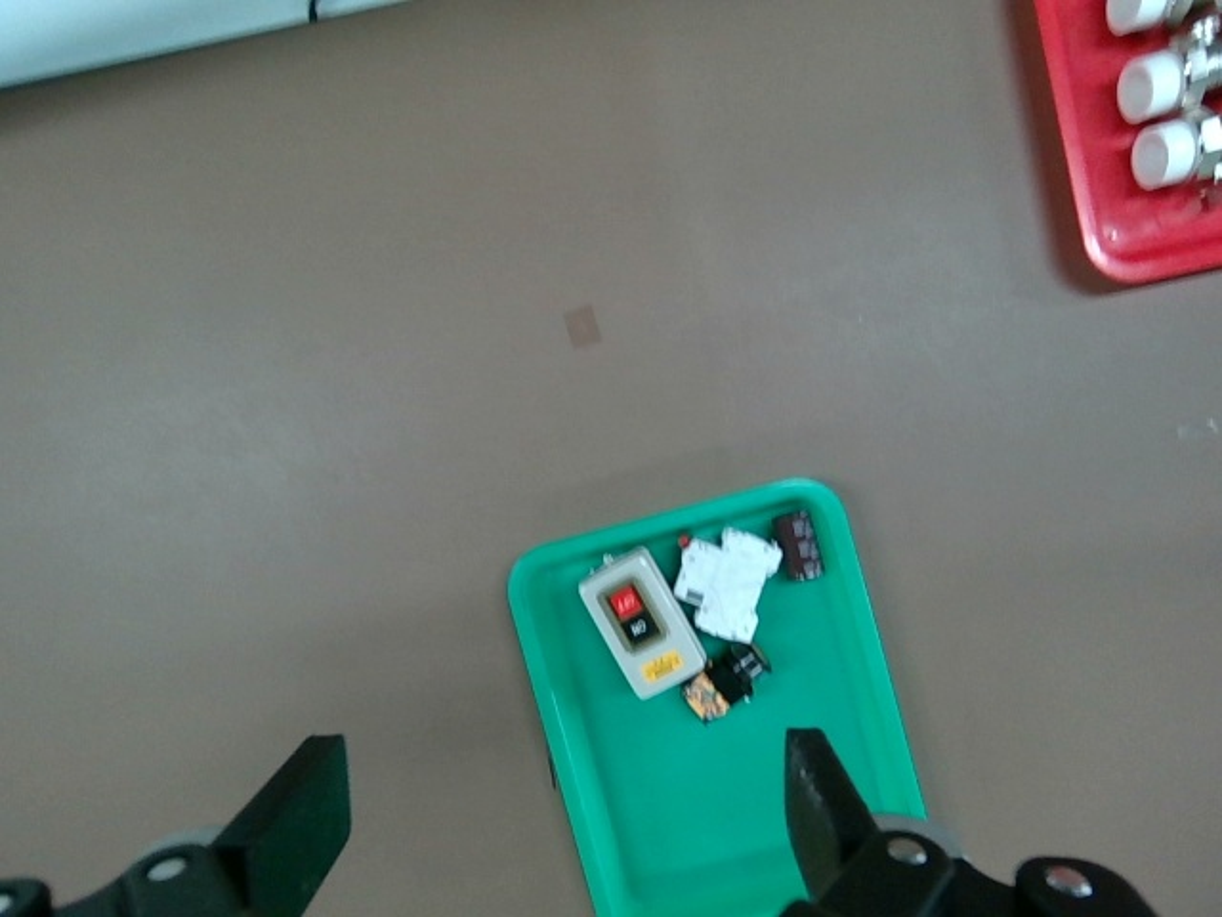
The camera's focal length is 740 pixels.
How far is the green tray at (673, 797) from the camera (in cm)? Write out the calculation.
Physical size ≈ 26.4 cm
Edges: (551, 759), (887, 669)
Size in the image = √((887 − 551)² + (759 − 669)²) = 348 px
Depth = focal length × physical size / size in the image = 740 × 26.4 / 348 = 56.1 cm
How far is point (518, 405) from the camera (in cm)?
58.9
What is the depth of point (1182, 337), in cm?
55.2
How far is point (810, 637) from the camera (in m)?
0.580
